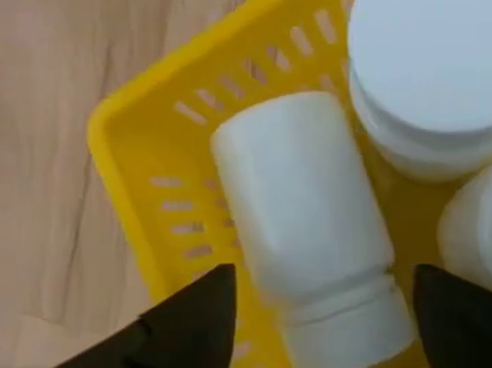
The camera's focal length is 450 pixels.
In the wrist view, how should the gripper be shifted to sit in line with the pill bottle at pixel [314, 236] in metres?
Left: 0.003 m, up: 0.012 m.
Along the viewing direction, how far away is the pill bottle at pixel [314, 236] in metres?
About 0.106 m.
